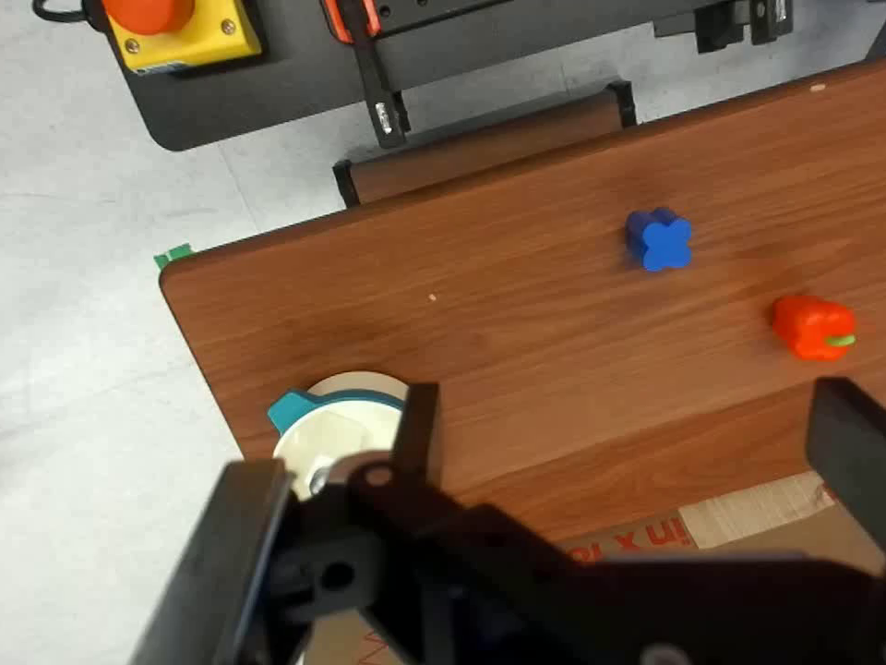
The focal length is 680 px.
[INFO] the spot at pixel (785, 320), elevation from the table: 0.8 in.
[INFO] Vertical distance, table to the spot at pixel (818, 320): 1.8 in.
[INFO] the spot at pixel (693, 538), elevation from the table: 1.8 in.
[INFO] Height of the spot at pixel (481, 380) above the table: 0.0 in.
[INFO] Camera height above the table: 19.6 in.
